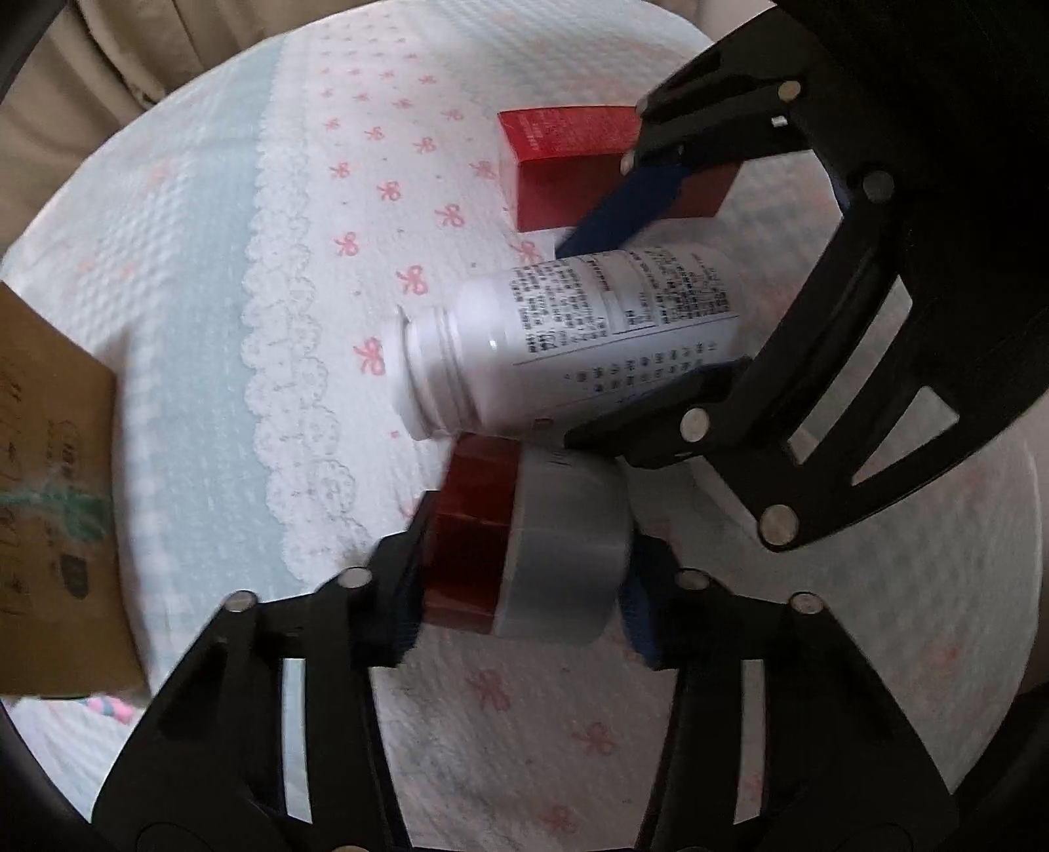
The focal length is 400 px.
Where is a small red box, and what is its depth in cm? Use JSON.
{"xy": [558, 158], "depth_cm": 12.0}
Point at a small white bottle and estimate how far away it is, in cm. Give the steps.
Position in the image: (551, 344)
Edge pixels: (550, 261), (584, 421)
Span in the image = √((584 − 550)² + (421 − 261)²) = 164 px
Actual span ≈ 4.3 cm
Depth = focal length × actual span / span in the image = 400 × 4.3 / 164 = 10.5 cm
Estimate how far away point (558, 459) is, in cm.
10.0
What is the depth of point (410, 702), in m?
0.097
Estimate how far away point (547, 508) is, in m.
0.088
